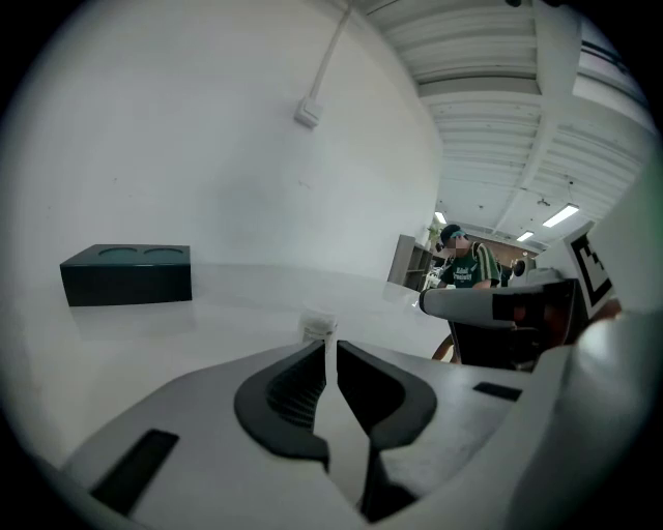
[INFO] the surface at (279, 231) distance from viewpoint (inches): 20.8
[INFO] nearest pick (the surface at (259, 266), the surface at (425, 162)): surface at (259, 266)
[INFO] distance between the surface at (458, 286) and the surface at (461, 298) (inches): 56.5
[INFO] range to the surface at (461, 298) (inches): 3.8
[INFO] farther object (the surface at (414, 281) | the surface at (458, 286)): surface at (414, 281)
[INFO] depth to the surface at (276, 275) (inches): 18.0
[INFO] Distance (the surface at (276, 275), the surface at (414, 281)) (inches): 61.2
